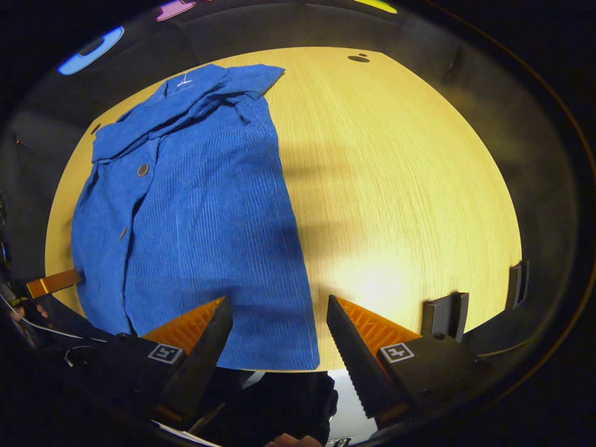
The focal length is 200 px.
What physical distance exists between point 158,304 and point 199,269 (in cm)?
6.8

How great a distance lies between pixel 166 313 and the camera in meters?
0.15

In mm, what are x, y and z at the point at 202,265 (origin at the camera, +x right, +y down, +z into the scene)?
(-90, 45, 169)

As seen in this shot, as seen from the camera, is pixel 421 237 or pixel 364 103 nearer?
pixel 421 237

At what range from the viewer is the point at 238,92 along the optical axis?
226 millimetres

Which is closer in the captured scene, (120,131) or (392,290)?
(392,290)

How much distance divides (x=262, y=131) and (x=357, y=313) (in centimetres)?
23.0

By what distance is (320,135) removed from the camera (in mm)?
223

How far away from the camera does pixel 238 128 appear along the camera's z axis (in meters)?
0.22

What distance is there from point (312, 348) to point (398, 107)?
38.2 centimetres

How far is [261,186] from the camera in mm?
191

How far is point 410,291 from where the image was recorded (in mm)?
163

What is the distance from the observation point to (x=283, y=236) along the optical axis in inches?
7.00

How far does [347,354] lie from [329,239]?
11.6 cm

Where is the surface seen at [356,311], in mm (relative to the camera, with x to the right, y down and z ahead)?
(42, 67, 119)

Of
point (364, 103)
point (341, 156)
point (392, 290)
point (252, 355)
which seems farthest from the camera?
point (364, 103)

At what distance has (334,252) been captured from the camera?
0.18m

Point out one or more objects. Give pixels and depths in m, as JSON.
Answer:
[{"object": "garment", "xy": [197, 204], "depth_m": 0.188}]
